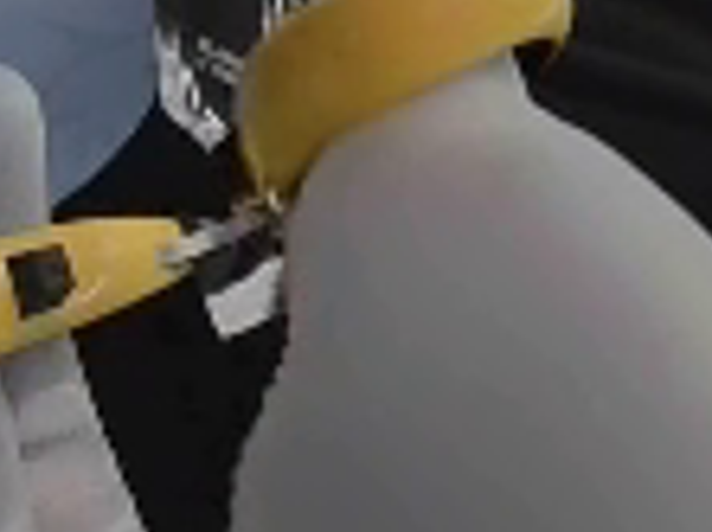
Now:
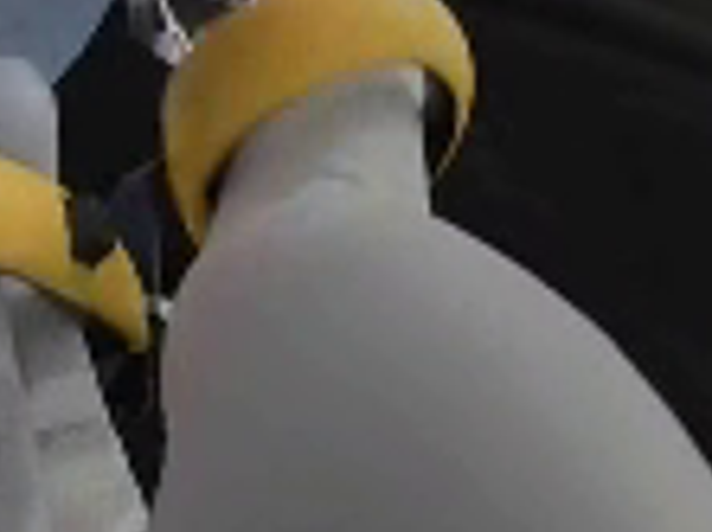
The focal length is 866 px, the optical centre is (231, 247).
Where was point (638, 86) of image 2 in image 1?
[671, 155]
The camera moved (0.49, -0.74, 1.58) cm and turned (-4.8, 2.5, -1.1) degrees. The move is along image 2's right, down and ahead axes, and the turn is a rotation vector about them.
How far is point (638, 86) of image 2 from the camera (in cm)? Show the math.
Match in image 1: (671, 155)
Lens distortion: too large to triangulate
Depth ≈ 108.9 cm
